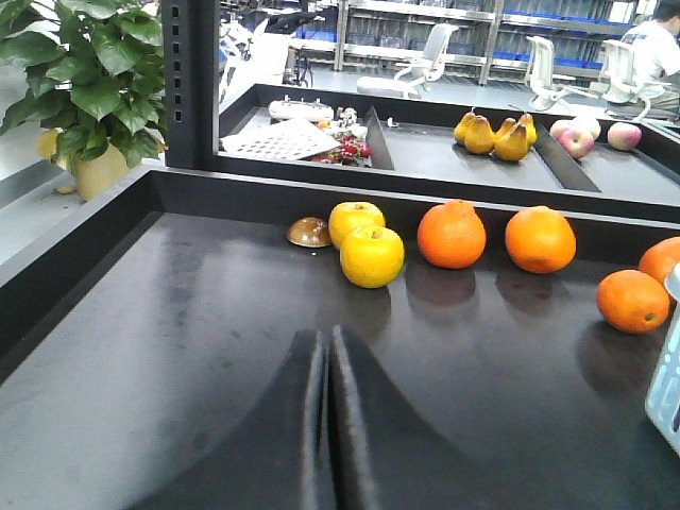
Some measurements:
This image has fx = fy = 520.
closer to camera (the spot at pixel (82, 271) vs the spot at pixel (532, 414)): The spot at pixel (532, 414).
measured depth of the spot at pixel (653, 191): 46 inches.
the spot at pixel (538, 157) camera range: 53 inches.
